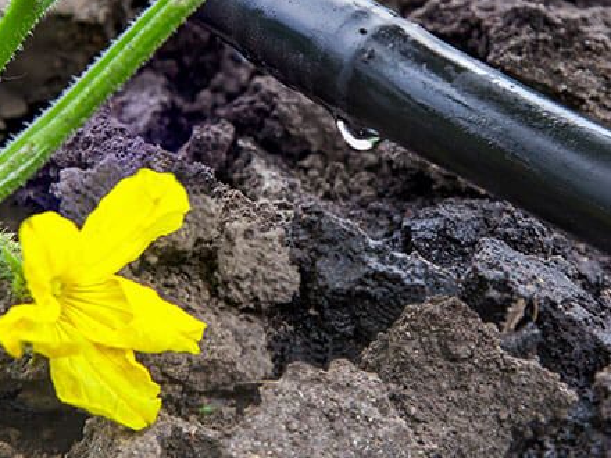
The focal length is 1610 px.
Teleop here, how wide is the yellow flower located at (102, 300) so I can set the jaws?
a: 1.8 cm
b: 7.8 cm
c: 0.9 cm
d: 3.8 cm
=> d: 3.8 cm
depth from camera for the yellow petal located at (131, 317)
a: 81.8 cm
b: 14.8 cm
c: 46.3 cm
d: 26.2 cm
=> d: 26.2 cm
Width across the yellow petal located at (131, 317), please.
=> 1.1 cm.
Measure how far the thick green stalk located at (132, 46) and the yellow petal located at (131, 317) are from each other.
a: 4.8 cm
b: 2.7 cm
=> a: 4.8 cm
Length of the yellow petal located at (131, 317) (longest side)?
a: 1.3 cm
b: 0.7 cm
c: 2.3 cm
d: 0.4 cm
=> c: 2.3 cm
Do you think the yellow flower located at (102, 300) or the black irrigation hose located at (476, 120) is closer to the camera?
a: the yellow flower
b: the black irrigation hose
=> a: the yellow flower
